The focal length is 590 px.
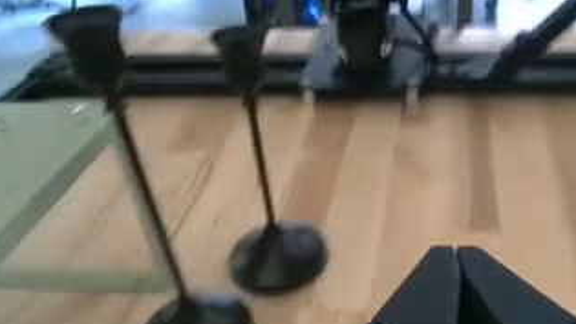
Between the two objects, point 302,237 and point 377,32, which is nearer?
point 302,237

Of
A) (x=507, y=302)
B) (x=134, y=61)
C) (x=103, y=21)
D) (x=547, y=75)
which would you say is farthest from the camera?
(x=134, y=61)

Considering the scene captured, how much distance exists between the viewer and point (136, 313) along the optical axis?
43.0 cm

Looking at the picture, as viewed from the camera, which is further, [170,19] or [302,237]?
[170,19]

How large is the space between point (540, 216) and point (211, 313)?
0.257 metres

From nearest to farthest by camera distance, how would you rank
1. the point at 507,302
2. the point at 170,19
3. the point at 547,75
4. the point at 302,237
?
1. the point at 507,302
2. the point at 302,237
3. the point at 547,75
4. the point at 170,19

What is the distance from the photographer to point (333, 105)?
0.645 m

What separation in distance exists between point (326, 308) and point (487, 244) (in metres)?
0.130

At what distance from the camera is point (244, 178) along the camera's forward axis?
55.1cm

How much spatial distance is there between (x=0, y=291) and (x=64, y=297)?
5.2cm

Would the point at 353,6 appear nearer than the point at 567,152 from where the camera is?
No

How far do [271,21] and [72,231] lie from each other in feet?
7.124

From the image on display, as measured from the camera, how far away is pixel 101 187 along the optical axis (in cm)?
57.2

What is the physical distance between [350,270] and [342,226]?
0.050m

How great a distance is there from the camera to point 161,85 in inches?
27.88

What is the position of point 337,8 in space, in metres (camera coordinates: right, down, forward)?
(0.051, -0.154, 0.600)

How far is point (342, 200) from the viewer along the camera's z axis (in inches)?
19.64

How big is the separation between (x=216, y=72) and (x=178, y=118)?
8.3cm

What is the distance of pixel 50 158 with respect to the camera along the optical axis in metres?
0.332

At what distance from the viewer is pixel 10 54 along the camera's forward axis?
3405mm

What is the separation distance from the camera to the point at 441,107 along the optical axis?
1.999 ft

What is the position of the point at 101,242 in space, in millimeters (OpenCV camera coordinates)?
(-143, 64, 503)

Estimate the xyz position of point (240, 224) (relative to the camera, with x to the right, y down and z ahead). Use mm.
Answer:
(-36, 50, 494)
